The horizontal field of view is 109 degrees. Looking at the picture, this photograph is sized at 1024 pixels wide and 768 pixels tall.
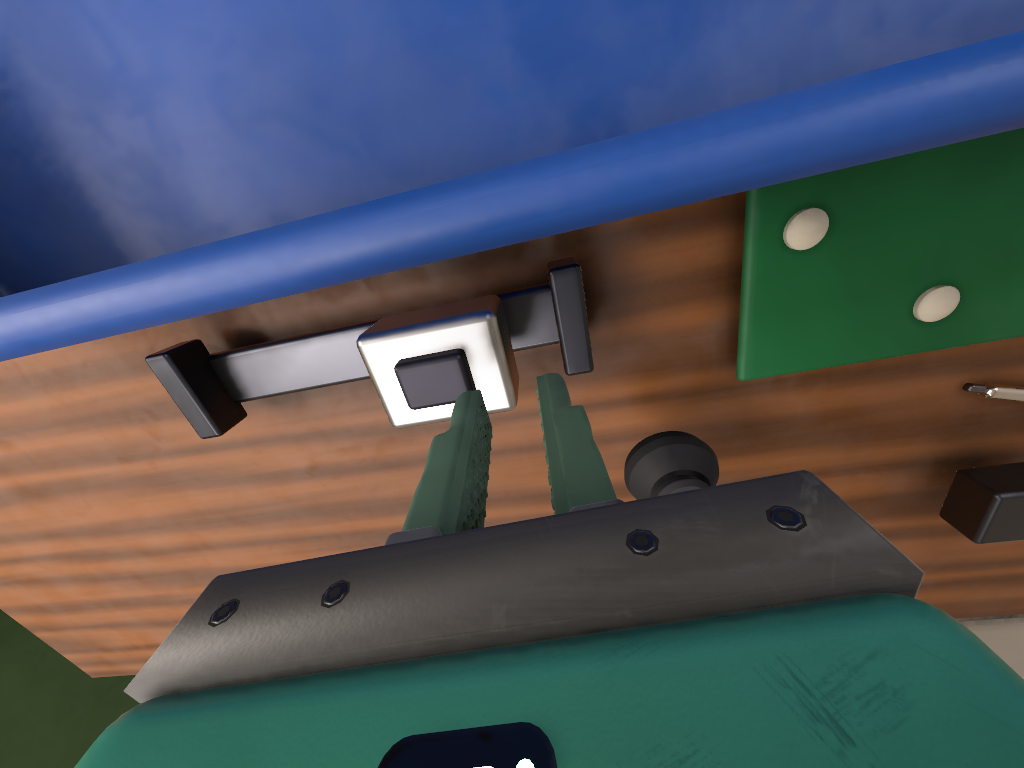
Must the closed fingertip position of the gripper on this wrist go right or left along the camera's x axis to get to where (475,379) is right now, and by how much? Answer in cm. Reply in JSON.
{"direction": "left", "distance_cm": 1.9}

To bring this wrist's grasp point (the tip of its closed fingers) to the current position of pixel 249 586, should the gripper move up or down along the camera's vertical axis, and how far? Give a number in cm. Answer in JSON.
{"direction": "down", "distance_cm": 2.9}

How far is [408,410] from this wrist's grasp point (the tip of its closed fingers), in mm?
68

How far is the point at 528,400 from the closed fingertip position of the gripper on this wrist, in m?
0.136

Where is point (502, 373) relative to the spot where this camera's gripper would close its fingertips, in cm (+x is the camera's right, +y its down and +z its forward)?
(-0.5, -1.3, 2.8)

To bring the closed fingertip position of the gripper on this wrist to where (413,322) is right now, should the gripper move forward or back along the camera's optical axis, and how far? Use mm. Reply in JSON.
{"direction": "forward", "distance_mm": 24}

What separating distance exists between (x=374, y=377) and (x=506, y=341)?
0.070 meters

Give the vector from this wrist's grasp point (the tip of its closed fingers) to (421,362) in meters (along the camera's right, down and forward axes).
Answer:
(-0.043, -0.018, 0.019)

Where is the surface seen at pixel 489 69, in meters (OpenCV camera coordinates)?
(-0.011, -0.160, 0.185)

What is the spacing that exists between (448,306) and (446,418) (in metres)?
0.059

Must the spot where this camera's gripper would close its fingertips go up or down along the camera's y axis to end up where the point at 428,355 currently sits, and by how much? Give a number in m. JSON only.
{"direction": "up", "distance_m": 0.022}

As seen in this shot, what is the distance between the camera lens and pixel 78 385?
303 mm

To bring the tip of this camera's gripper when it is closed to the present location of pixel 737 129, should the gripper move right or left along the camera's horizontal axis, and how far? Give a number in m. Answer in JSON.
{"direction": "right", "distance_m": 0.040}

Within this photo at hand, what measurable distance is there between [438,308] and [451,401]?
0.052 m

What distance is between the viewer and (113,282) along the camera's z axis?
0.283 feet

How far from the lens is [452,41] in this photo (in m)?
0.181

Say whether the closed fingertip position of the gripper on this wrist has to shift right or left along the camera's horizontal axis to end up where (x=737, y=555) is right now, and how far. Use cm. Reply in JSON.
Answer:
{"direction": "right", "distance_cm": 3.0}

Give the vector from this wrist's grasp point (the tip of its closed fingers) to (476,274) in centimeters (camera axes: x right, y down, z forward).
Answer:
(-2.5, -8.2, 9.3)

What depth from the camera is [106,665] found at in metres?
0.516

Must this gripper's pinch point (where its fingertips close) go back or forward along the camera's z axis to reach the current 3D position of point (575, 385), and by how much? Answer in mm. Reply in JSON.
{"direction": "forward", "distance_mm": 127}
